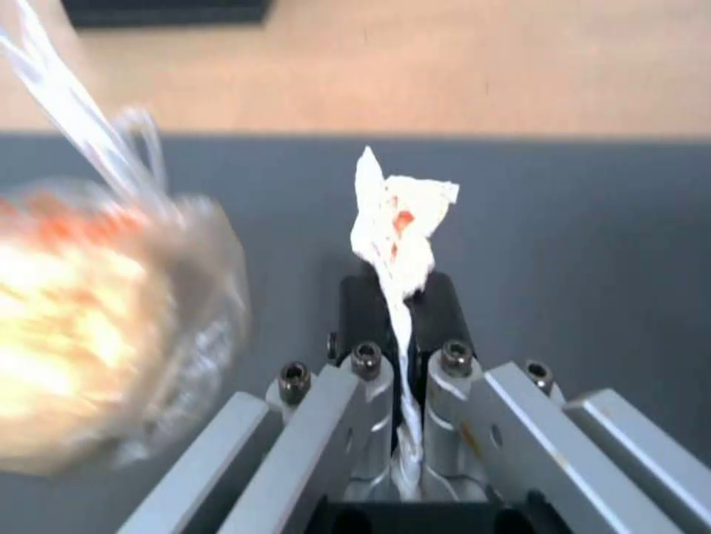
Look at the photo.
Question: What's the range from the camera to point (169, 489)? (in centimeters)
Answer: That's 6.1 cm.

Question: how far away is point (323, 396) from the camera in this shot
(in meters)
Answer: I'd say 0.078 m.

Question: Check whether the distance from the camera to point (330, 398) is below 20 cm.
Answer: Yes

